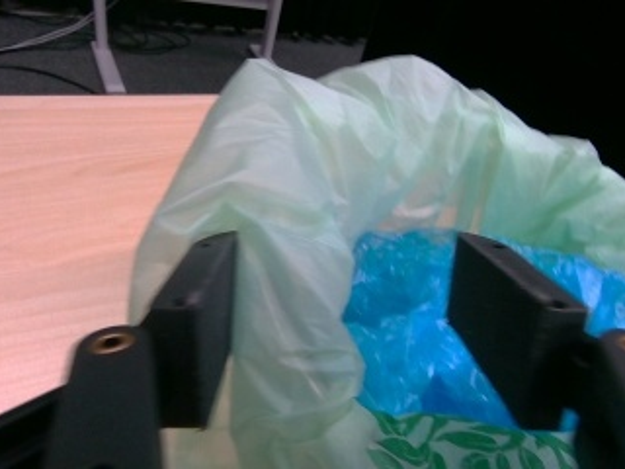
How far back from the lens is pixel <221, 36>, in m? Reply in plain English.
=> Measured from the camera, pixel <221, 36> is 2.265 metres away.
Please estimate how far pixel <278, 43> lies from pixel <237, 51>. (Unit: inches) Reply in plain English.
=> A straight line from pixel <278, 43> to pixel <237, 51> would be 12.2 inches long.
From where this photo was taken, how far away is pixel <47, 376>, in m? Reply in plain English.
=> The camera sees pixel <47, 376> at a depth of 0.218 metres.
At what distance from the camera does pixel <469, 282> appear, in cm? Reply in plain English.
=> The camera sees pixel <469, 282> at a depth of 9.6 centimetres.
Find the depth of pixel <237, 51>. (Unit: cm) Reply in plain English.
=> Seen from the camera, pixel <237, 51> lies at a depth of 217.6 centimetres.
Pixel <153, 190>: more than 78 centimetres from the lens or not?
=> nope
